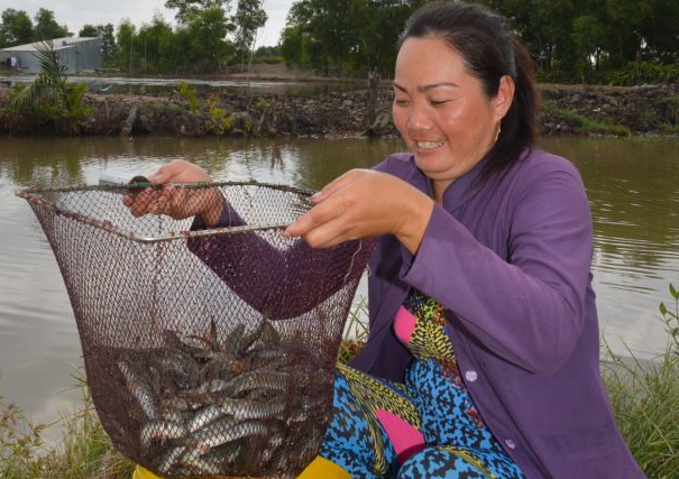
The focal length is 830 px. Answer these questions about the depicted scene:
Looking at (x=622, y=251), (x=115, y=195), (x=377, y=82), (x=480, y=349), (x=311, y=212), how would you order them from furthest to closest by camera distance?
(x=377, y=82)
(x=622, y=251)
(x=115, y=195)
(x=480, y=349)
(x=311, y=212)

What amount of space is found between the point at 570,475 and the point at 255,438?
69cm

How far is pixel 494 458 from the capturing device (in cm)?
189

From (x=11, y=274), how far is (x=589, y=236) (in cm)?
462

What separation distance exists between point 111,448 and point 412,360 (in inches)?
43.4

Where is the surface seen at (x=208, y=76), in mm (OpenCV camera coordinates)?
(-6641, -8230, 41937)

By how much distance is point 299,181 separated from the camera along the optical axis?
1032 centimetres

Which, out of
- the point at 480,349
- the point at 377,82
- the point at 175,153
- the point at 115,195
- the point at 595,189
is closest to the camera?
the point at 480,349

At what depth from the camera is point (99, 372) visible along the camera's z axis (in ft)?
5.67

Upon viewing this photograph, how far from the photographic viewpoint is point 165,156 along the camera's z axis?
12.7 meters

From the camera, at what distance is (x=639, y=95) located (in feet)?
72.6

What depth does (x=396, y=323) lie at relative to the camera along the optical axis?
217 cm

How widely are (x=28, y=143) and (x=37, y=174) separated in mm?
3922

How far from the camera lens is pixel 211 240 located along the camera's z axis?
1885 millimetres

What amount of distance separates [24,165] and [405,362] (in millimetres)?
9902

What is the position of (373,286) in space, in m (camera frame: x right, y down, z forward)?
(0.09, 0.13, 2.31)

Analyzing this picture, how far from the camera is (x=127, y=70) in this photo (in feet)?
177

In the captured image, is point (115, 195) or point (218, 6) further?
point (218, 6)

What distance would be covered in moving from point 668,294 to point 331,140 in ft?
37.8

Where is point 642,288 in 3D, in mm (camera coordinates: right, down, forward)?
(2029, 331, 5606)

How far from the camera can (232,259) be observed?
1951mm

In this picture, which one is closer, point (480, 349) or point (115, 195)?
point (480, 349)
